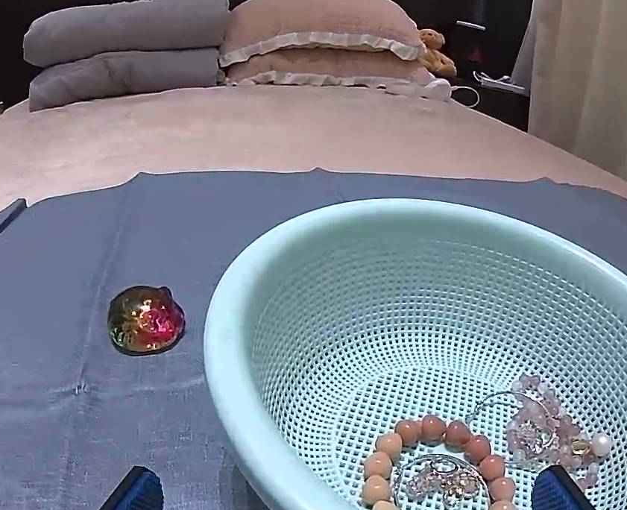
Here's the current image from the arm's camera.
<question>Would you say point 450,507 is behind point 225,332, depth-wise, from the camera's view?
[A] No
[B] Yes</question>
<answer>B</answer>
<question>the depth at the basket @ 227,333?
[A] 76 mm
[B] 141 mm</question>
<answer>B</answer>
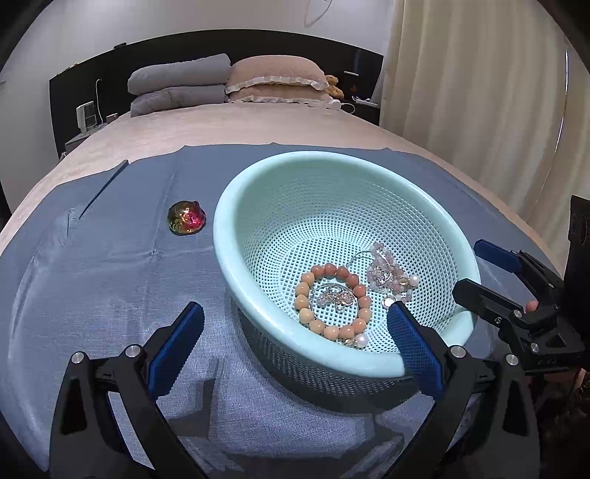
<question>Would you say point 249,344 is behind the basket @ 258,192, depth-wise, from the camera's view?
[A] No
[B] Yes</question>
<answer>A</answer>
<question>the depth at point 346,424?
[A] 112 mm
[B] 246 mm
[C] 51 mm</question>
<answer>A</answer>
